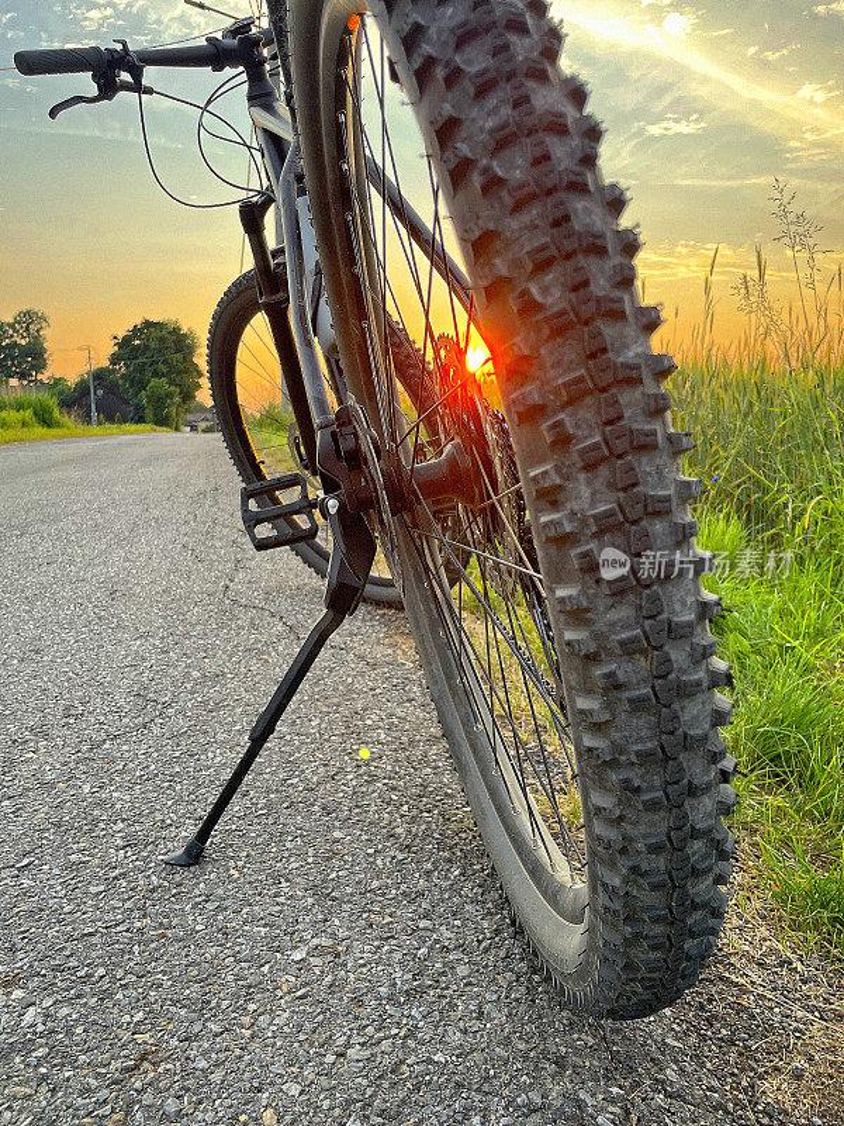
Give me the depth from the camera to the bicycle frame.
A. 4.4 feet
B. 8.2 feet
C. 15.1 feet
A. 4.4 feet
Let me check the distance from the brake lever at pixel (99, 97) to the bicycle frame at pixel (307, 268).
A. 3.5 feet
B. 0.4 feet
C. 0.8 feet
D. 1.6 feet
D. 1.6 feet
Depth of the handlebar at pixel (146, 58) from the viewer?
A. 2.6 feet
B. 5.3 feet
B. 5.3 feet
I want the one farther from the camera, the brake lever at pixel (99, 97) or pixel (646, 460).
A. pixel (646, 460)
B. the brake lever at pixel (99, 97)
B. the brake lever at pixel (99, 97)
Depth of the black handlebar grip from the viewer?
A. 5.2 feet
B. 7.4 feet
A. 5.2 feet
